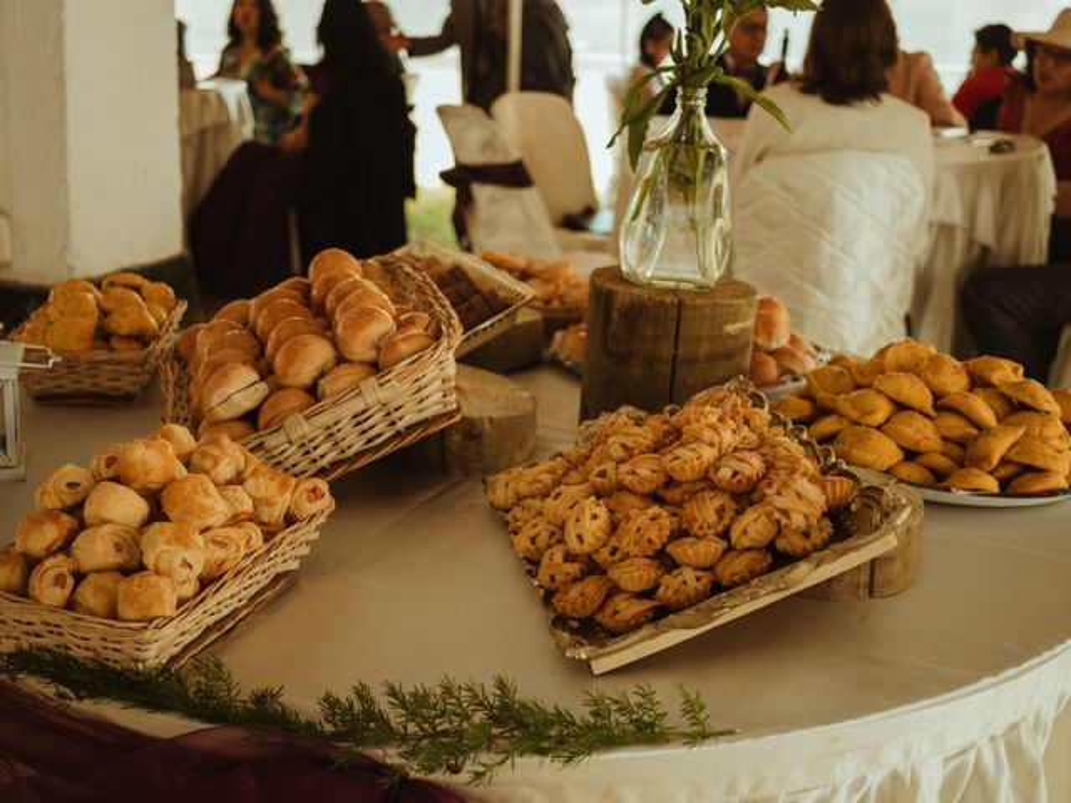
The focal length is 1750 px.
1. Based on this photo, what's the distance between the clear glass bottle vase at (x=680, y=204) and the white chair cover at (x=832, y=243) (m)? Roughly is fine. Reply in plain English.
Estimated: 1.5 m.
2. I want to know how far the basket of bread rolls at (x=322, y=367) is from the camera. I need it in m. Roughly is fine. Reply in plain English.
Roughly 1.8 m.
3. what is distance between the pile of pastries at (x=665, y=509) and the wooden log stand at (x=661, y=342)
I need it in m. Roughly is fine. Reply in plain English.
Just about 0.4 m.
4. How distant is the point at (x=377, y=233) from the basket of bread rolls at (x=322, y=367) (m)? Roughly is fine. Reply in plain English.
Roughly 2.9 m.
